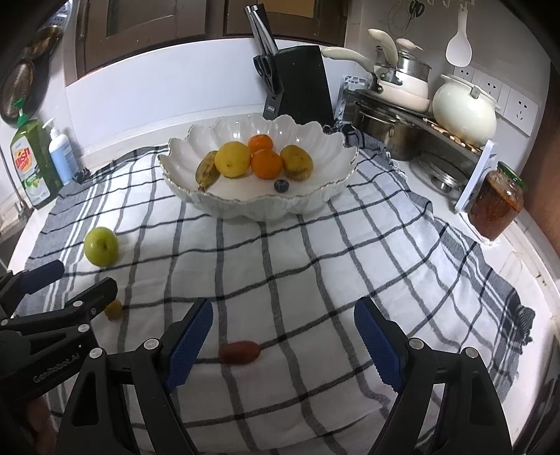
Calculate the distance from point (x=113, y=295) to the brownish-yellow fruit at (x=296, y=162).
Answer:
It's about 0.283 meters.
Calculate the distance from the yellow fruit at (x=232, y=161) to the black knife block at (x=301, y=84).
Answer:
It's about 0.252 meters.
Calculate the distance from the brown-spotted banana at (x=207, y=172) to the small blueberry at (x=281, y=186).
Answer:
It's about 0.109 meters.
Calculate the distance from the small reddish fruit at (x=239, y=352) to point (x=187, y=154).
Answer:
It's about 0.303 meters.
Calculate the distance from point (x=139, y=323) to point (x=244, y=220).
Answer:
It's about 0.173 meters.
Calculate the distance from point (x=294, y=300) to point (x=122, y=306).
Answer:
It's about 0.181 meters.
